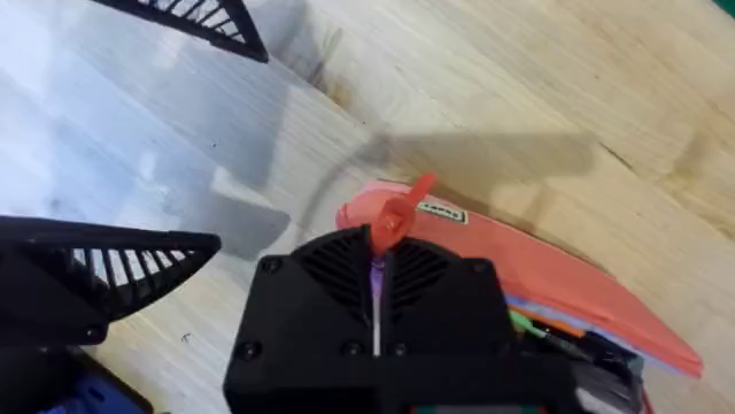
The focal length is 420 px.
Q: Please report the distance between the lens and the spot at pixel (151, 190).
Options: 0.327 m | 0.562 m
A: 0.327 m
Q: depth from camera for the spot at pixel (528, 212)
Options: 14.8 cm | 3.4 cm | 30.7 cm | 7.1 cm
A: 30.7 cm
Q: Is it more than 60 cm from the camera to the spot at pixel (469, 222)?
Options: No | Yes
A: No
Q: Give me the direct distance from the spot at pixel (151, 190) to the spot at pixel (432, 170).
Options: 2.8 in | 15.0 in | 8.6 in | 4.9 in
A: 8.6 in
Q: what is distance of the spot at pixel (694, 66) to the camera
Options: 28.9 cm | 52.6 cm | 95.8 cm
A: 28.9 cm
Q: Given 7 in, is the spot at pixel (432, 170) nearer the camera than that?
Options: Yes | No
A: No
